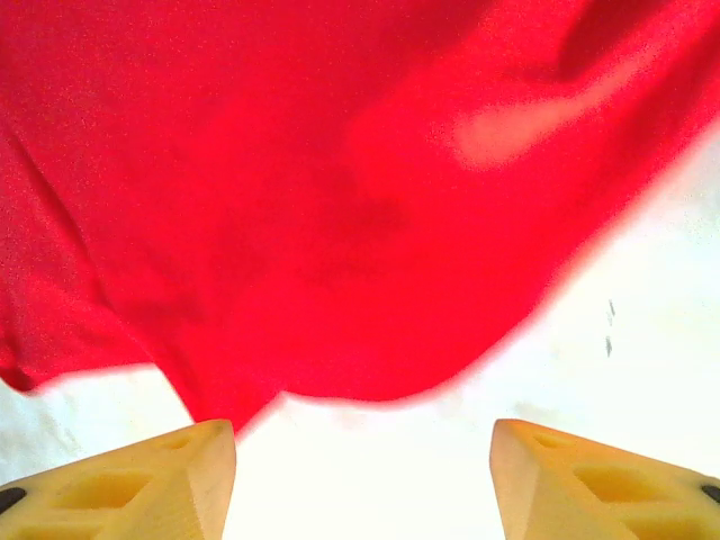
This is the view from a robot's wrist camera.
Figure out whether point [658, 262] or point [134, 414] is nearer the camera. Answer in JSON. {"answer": "point [658, 262]"}
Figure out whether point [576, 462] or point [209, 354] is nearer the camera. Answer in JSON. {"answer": "point [576, 462]"}
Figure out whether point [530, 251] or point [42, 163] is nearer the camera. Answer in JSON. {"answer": "point [530, 251]"}
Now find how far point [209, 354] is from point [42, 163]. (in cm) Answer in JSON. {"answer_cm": 22.2}
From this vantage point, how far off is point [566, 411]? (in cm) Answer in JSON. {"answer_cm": 18.8}
